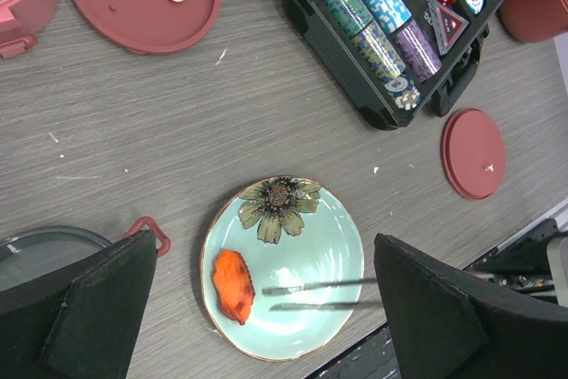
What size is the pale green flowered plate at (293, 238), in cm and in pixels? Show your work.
Real size: about 19.6 cm
Edge pixels: (282, 177), (282, 360)
Apparent size = 360 - 177 = 183 px
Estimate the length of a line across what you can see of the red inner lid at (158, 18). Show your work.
Real size: about 12.2 cm
Edge pixels: (86, 18), (215, 18)
Apparent size = 215 - 86 = 129 px
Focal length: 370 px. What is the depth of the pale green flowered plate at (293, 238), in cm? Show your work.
Distance from the camera = focal length * real size / apparent size = 370 * 19.6 / 183 = 39.6 cm
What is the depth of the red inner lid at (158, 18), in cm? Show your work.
Distance from the camera = focal length * real size / apparent size = 370 * 12.2 / 129 = 35.0 cm
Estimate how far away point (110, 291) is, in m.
0.107
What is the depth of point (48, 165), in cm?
32.7
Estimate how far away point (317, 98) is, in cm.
45.5
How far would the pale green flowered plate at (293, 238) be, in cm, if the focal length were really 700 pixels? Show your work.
Distance from the camera = focal length * real size / apparent size = 700 * 19.6 / 183 = 75.0 cm
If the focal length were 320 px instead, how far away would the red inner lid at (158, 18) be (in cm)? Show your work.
Distance from the camera = focal length * real size / apparent size = 320 * 12.2 / 129 = 30.3 cm
